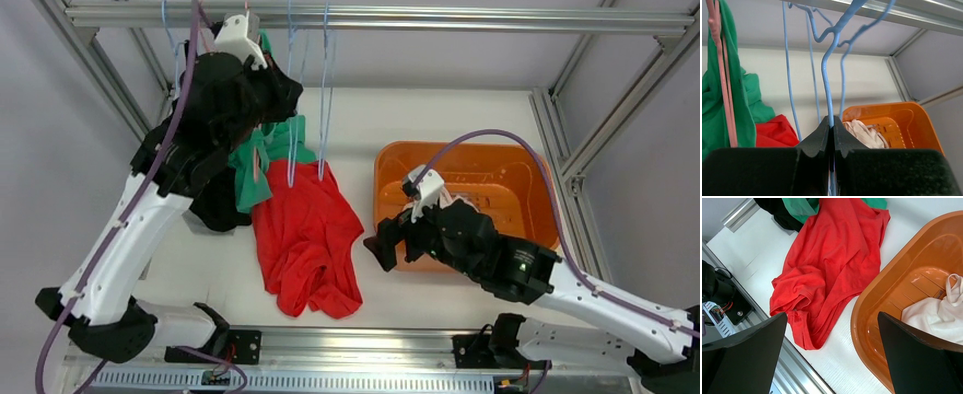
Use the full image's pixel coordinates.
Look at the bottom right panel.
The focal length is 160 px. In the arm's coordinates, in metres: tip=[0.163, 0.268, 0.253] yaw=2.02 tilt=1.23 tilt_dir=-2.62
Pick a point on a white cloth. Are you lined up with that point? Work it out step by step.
White cloth: pixel (936, 316)
Spot straight below the gripper: (852, 339)
Gap right in the picture ≈ 0.166 m
Gap up in the picture ≈ 0.033 m
Picture right, in the arm's axes = (cos(yaw), sin(yaw)) = (cos(2.02), sin(2.02)) = (-0.434, 0.901)
Picture up, in the arm's axes = (-sin(yaw), cos(yaw)) = (-0.901, -0.434)
Move = gap right · picture right + gap up · picture up = 0.166 · (-0.434, 0.901) + 0.033 · (-0.901, -0.434) = (-0.102, 0.135) m
New position = tip + move = (0.163, 0.268) + (-0.102, 0.135) = (0.061, 0.403) m
Length of the move = √((-0.102)² + 0.135²) = 0.169 m
Lined up (within 0.02 m)? 0.169 ≥ 0.02, so no
